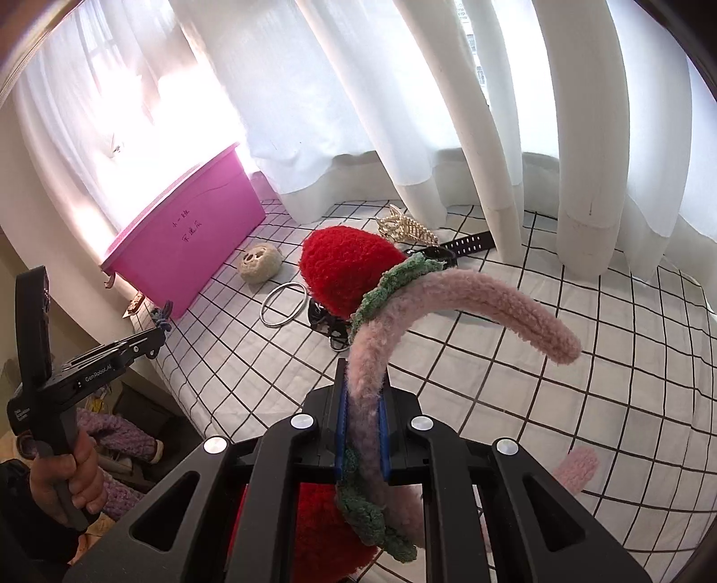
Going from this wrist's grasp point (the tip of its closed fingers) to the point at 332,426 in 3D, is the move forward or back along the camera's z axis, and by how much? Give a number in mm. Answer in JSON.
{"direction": "back", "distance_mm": 50}

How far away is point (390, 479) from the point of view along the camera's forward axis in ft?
0.211

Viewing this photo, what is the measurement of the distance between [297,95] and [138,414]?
1540 millimetres

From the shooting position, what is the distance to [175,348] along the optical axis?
39.0 cm

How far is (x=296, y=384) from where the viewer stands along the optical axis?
27.1 centimetres

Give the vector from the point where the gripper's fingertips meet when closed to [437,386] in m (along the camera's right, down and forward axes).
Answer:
(0.065, 0.032, 0.093)

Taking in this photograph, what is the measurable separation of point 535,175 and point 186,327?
0.583m

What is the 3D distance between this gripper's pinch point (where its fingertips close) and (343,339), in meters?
0.159

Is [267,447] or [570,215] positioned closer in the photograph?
[267,447]

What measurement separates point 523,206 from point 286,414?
1.158 ft

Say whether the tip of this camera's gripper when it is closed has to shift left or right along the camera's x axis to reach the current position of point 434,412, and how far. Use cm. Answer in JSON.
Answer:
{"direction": "right", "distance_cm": 6.0}

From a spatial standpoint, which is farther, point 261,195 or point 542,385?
point 261,195

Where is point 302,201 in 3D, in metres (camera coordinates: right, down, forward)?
(-0.099, -0.182, 0.446)

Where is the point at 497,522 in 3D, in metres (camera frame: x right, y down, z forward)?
(0.036, 0.056, 0.048)

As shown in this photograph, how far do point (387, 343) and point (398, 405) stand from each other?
0.023 meters

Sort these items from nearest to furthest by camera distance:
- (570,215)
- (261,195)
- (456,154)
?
1. (570,215)
2. (456,154)
3. (261,195)

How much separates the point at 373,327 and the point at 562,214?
0.249 metres

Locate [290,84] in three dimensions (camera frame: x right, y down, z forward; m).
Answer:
(-0.111, -0.356, 0.324)

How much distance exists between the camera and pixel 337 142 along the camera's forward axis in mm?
403

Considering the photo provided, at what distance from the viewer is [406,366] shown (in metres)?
0.245

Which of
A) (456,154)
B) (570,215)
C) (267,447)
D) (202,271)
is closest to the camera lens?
(267,447)

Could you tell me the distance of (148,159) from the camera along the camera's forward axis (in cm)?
54.5

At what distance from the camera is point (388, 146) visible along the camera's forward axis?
0.280 m

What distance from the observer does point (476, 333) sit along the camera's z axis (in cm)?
24.0

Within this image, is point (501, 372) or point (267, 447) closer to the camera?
point (267, 447)

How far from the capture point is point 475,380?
21.3 centimetres

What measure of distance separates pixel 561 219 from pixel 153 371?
1.183 metres
